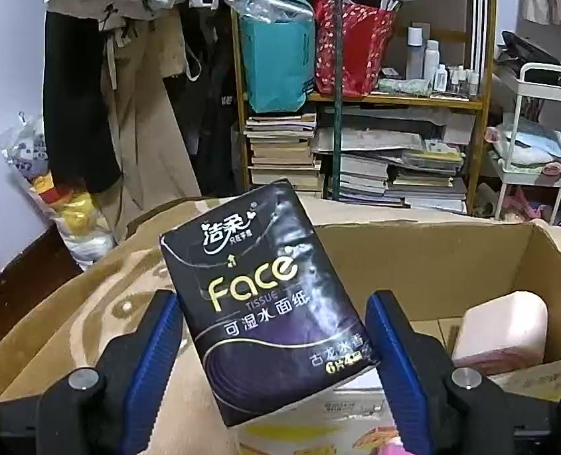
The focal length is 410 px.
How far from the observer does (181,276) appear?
0.117m

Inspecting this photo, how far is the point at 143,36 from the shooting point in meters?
0.904

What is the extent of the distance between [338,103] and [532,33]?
72.8 cm

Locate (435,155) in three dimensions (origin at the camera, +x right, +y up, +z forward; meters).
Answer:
(0.436, 0.197, 1.083)

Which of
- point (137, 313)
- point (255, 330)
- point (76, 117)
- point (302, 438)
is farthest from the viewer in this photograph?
point (76, 117)

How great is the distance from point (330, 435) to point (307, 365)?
14.4 cm

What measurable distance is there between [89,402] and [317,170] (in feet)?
3.574

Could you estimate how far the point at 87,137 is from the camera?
906 mm

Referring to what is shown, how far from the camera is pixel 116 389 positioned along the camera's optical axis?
0.248 ft

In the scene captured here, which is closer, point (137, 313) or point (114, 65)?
point (137, 313)

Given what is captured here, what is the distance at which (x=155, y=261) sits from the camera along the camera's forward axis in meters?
0.482

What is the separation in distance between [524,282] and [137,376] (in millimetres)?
336

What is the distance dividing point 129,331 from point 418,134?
971 mm

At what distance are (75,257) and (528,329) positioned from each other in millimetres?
1165

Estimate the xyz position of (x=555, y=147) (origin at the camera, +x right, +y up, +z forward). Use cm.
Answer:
(72.7, 19.5, 88.9)

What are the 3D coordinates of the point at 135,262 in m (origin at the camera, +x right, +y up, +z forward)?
(-0.179, -0.046, 0.485)

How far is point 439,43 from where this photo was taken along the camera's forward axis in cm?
109.2

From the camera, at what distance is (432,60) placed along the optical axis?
101.6 centimetres

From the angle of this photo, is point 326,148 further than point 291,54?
Yes

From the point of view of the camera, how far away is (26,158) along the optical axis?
2.908ft

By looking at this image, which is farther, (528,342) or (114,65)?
(114,65)

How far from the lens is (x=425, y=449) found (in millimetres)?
65

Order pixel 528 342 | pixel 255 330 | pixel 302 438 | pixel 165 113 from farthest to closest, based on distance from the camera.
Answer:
pixel 165 113 → pixel 528 342 → pixel 302 438 → pixel 255 330
